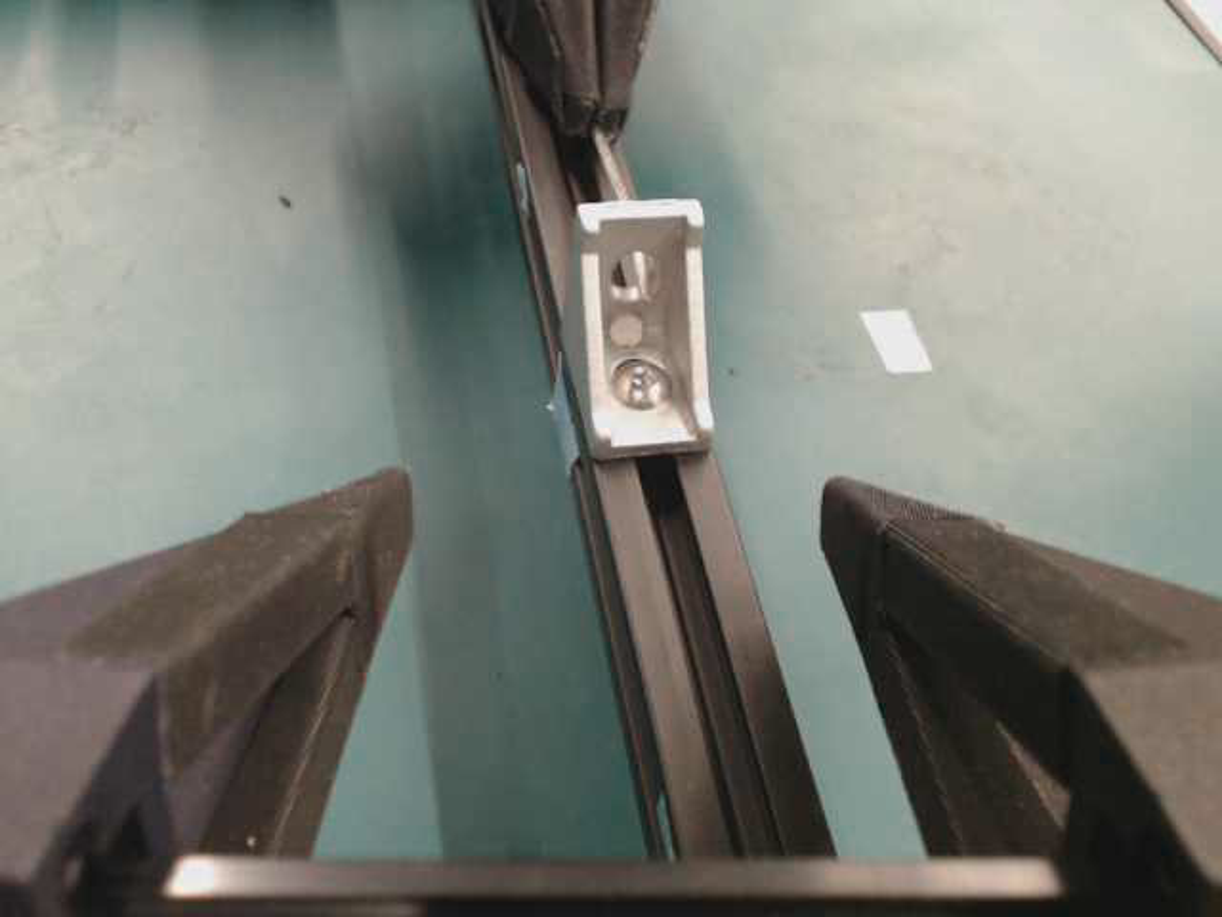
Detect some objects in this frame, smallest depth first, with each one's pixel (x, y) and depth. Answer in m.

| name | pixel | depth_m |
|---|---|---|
| silver metal bracket | [634, 325] | 0.193 |
| white paper piece | [900, 348] | 0.259 |

